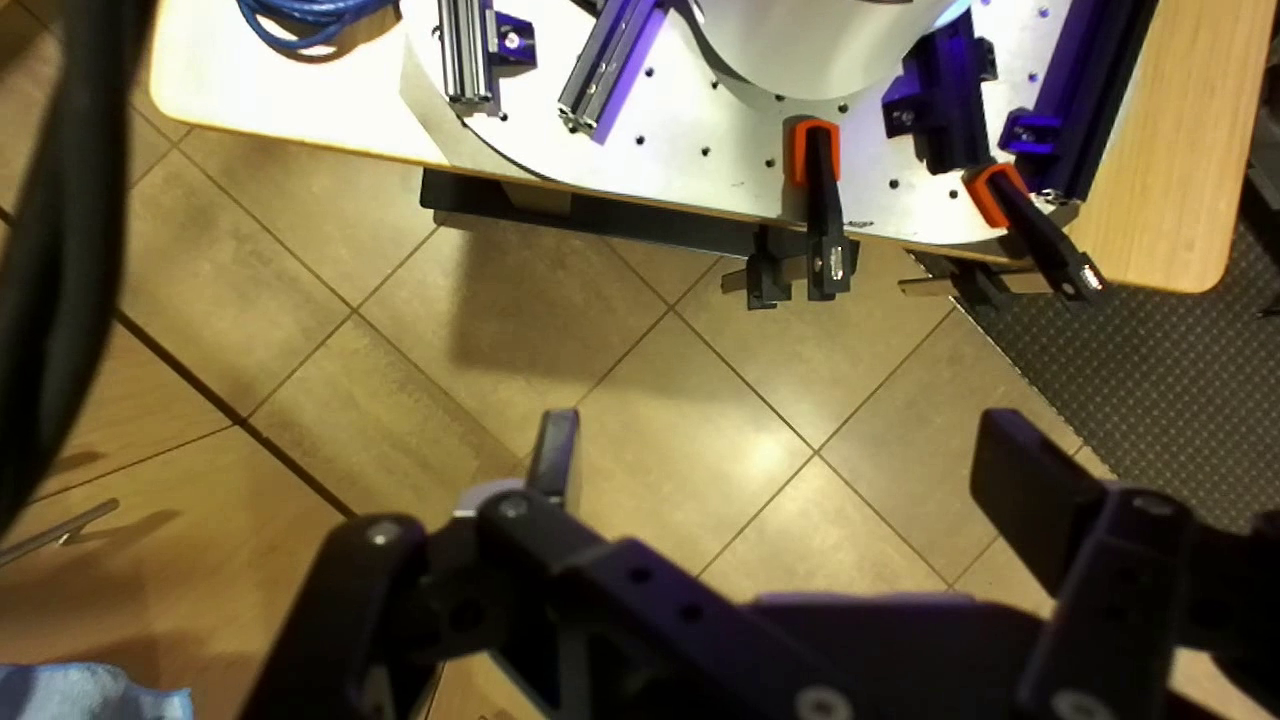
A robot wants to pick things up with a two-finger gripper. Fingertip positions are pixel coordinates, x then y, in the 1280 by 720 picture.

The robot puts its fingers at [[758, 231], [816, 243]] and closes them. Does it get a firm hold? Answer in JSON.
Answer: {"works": false, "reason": "finger_hits_object"}

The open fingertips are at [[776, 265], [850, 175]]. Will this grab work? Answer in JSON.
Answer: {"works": true}

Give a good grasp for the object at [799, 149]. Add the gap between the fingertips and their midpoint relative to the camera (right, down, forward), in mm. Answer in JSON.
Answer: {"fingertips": [[787, 209], [848, 209]], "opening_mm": 38, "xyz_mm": [107, -94, 454]}

